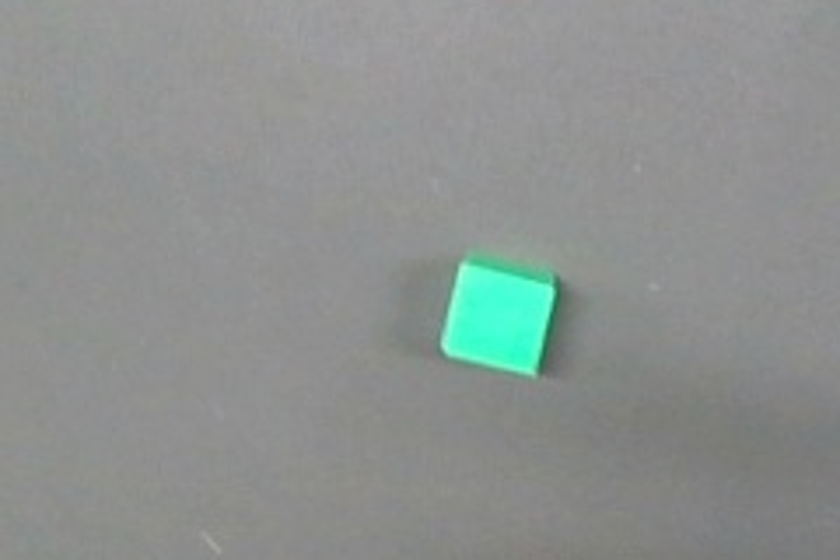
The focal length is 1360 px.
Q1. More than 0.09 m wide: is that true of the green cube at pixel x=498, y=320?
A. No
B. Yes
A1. A.

